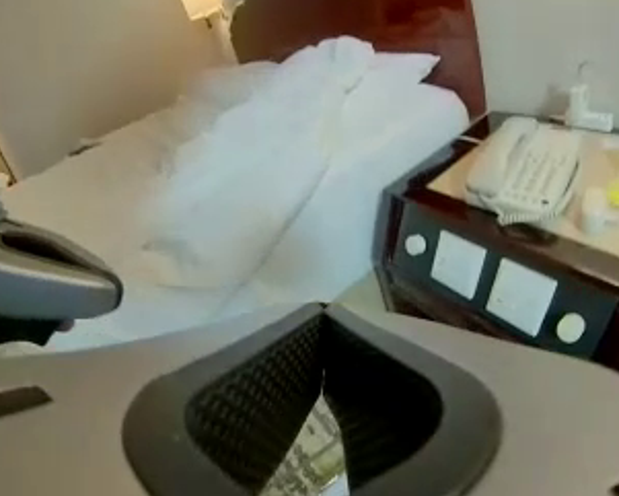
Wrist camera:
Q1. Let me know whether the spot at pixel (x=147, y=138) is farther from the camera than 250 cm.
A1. no

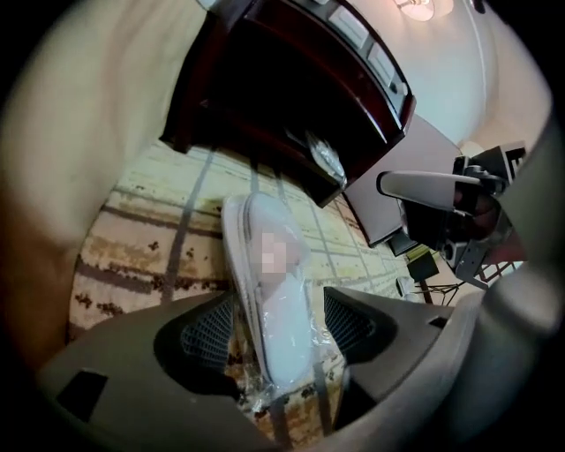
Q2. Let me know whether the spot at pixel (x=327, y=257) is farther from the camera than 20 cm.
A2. yes

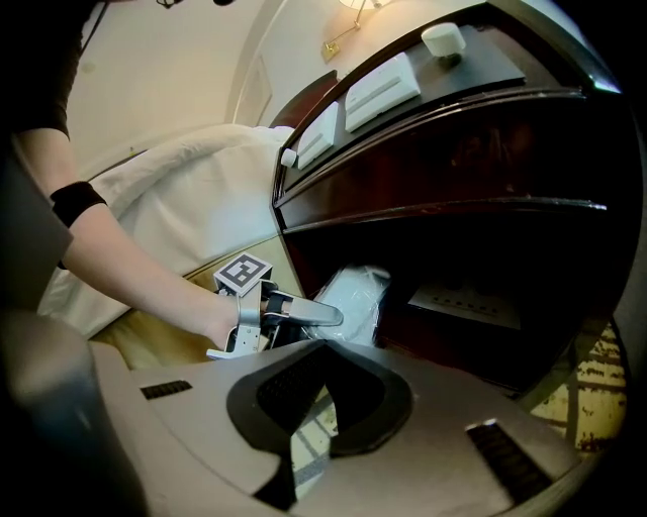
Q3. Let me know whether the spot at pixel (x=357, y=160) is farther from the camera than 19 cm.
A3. no

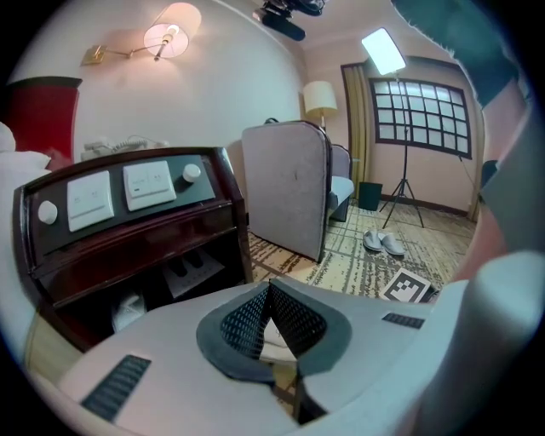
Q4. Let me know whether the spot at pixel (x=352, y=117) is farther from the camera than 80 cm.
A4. yes

